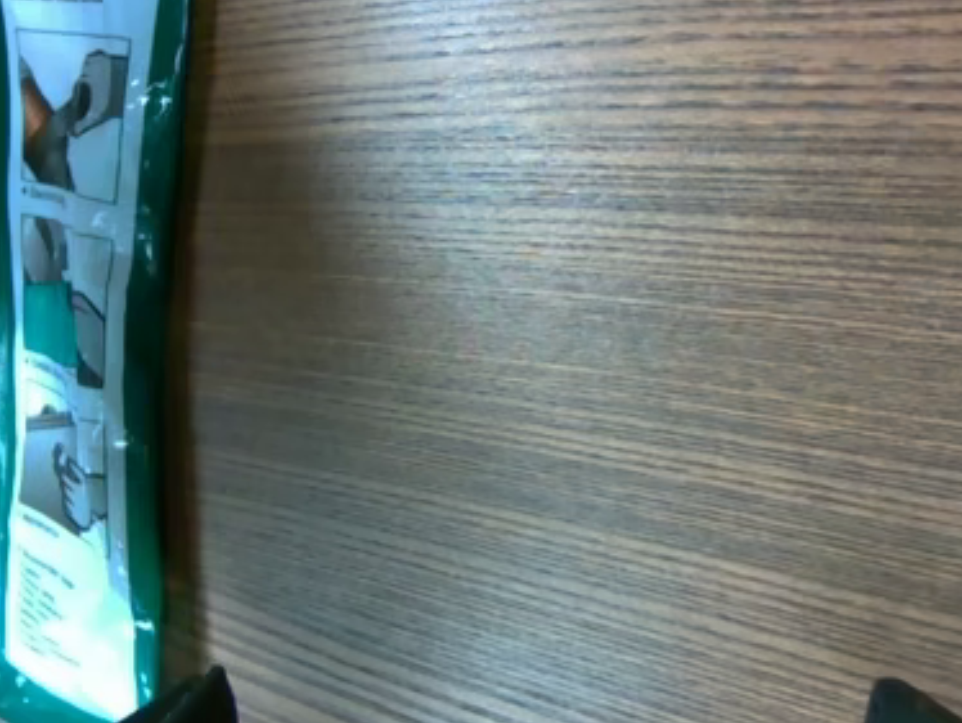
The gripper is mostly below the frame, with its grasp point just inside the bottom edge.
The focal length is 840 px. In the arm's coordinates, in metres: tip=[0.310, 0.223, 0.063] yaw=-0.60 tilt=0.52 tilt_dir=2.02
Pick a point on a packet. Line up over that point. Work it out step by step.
Packet: at (21, 96)
Going straight down, the gripper lands at: (723, 533)
Error right in the picture ≈ -0.190 m
Error up in the picture ≈ 0.093 m
Picture right, in the arm's axes = (cos(yaw), sin(yaw)) = (cos(-0.60), sin(-0.60)) = (0.825, -0.565)
Picture up, in the arm's axes = (-sin(yaw), cos(yaw)) = (0.565, 0.825)
Move = error right * picture right + error up * picture up = -0.190 * (0.825, -0.565) + 0.093 * (0.565, 0.825) = (-0.104, 0.184) m
Target = tip + move = (0.310, 0.223) + (-0.104, 0.184) = (0.206, 0.407) m
Distance to move = sqrt((-0.104)^2 + 0.184^2) = 0.211 m
Lined up before the move (within 0.02 m)? 0.211 >= 0.02, so no
